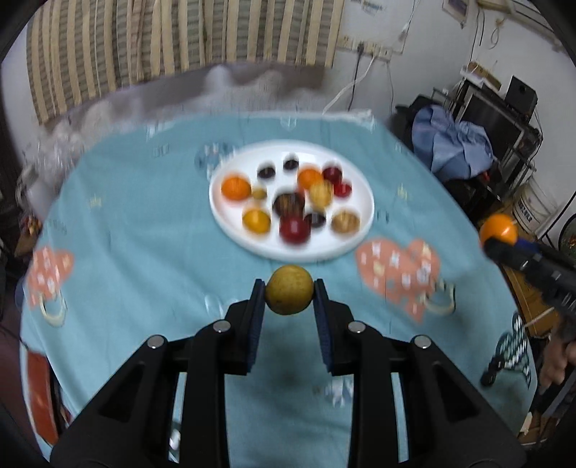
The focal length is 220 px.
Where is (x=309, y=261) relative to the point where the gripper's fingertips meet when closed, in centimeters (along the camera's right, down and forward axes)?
(2.8, 0.8, 15.7)

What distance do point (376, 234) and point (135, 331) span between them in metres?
0.363

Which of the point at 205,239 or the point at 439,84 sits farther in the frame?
the point at 439,84

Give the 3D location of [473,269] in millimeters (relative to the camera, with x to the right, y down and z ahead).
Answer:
(335, 74, 288)

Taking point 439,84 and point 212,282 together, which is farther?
point 439,84

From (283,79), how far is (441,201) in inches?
34.40

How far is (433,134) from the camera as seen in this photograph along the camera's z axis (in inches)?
32.45

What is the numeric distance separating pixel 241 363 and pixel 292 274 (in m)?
0.056

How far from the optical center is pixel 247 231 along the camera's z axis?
294 mm

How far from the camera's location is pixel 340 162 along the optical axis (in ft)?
1.283

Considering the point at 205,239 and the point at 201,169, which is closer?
the point at 205,239

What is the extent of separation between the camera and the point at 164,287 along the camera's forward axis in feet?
0.788

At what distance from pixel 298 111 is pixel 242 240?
990mm

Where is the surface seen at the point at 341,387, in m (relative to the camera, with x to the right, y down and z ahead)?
(0.060, 0.174, 0.192)

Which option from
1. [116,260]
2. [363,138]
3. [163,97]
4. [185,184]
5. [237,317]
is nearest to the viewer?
[237,317]

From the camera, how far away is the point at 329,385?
0.193m

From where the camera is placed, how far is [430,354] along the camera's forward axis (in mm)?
55

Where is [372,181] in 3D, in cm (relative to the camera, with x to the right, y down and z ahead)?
(16.3, -8.9, 39.6)

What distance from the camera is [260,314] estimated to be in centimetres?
10.0

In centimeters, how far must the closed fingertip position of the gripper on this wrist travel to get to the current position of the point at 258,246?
13.4

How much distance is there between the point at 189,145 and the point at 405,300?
19.41 inches

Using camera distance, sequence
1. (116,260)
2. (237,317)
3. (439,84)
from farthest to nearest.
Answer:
(439,84) > (116,260) > (237,317)

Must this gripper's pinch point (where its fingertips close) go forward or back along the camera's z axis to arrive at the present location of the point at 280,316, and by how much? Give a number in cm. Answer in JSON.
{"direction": "forward", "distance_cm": 10.9}

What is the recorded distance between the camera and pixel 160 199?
0.325 m

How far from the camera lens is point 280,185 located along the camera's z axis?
14.61 inches

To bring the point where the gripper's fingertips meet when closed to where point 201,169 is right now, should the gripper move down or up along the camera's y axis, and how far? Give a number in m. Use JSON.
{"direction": "up", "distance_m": 0.144}

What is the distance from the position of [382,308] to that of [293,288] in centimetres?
19.9
